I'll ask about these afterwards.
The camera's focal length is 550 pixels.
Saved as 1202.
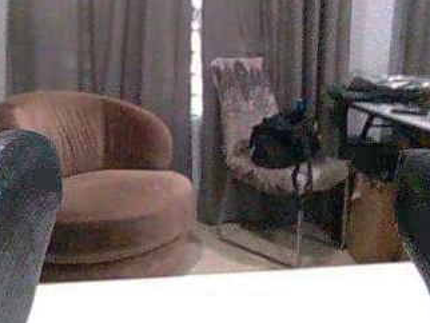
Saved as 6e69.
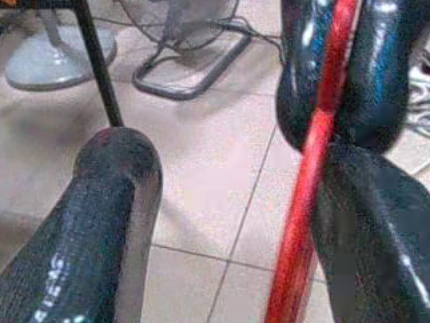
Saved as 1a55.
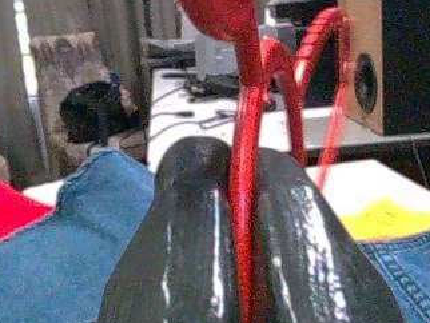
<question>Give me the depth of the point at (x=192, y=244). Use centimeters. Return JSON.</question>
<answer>{"answer_cm": 6.8}</answer>
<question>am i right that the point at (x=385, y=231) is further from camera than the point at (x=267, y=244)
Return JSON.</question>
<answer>{"answer": true}</answer>
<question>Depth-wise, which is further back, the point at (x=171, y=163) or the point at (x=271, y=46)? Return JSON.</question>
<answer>{"answer": "point at (x=271, y=46)"}</answer>
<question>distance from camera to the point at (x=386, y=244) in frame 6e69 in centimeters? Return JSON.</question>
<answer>{"answer_cm": 6.9}</answer>
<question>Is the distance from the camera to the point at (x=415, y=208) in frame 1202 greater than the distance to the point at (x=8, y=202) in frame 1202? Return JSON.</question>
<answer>{"answer": true}</answer>
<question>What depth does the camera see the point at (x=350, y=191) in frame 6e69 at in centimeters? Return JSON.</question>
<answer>{"answer_cm": 8.1}</answer>
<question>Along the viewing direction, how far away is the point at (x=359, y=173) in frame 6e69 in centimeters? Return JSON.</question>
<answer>{"answer_cm": 8.1}</answer>
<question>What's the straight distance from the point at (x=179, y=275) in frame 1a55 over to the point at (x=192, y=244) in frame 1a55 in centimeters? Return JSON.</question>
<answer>{"answer_cm": 0.5}</answer>
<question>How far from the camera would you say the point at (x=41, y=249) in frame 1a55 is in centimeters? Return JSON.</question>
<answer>{"answer_cm": 31.9}</answer>
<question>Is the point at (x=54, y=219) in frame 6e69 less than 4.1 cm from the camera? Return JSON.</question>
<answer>{"answer": false}</answer>
